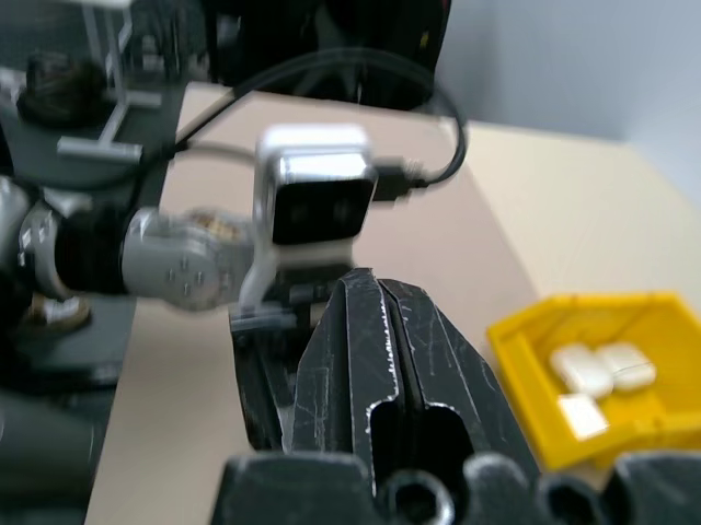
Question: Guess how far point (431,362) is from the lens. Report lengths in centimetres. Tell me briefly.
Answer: The depth of point (431,362) is 6.6 cm.

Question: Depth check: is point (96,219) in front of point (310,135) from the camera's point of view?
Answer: No

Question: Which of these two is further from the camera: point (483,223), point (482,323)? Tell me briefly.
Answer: Between point (482,323) and point (483,223), the one that lies farther from the camera is point (483,223).

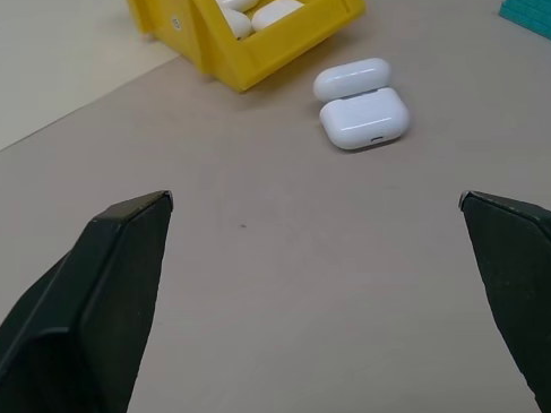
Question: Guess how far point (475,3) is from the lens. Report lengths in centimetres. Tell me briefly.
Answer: The depth of point (475,3) is 34.2 cm.

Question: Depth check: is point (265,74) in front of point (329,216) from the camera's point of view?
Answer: No

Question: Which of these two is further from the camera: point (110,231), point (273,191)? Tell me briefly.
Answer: Between point (273,191) and point (110,231), the one that lies farther from the camera is point (273,191).

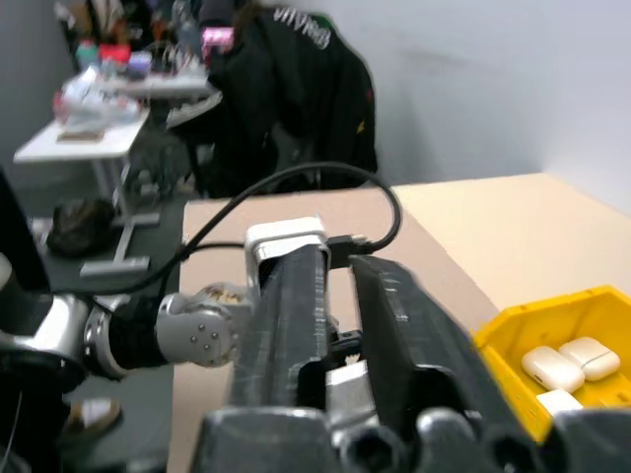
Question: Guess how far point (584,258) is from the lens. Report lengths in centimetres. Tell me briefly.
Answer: The depth of point (584,258) is 57.6 cm.

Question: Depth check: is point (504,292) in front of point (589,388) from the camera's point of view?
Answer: No

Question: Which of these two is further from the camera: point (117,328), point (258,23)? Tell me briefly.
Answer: Between point (258,23) and point (117,328), the one that lies farther from the camera is point (258,23).

